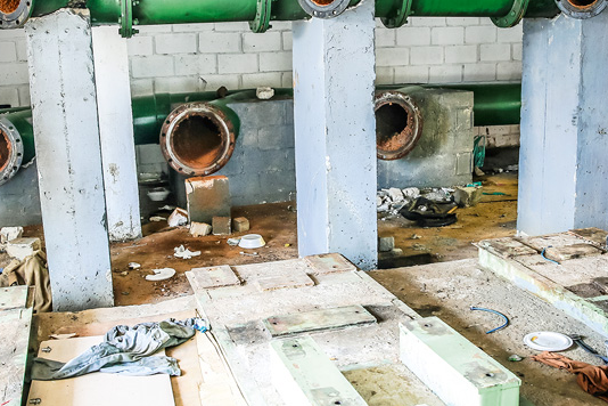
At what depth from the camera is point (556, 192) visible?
520cm

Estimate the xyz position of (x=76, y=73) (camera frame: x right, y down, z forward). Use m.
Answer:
(-1.28, -0.73, 4.31)

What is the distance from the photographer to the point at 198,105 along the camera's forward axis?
6.39 meters

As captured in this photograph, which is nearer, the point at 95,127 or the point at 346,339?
the point at 346,339

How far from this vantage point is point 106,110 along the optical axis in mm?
6345

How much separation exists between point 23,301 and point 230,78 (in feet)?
15.3

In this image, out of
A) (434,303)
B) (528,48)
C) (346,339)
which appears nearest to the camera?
(346,339)

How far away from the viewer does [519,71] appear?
9.68m

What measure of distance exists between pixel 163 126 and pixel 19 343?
122 inches

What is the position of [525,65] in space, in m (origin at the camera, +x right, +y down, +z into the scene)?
(1.58, -0.98, 5.31)

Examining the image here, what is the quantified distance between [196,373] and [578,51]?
3213mm

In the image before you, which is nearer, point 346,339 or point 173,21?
point 346,339

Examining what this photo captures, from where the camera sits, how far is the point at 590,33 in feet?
15.9

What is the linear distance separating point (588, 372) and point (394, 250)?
303 centimetres

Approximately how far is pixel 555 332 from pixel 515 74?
659 centimetres

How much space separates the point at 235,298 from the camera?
3.89 meters

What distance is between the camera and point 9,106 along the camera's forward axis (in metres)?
7.91

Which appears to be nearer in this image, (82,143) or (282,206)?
(82,143)

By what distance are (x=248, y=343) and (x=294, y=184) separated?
14.4ft

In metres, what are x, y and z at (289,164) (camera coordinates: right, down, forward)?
(-0.14, -0.38, 7.51)

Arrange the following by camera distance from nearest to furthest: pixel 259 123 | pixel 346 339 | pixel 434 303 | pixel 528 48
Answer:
pixel 346 339, pixel 434 303, pixel 528 48, pixel 259 123

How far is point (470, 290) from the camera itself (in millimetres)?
4227

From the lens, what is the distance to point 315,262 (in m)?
4.47
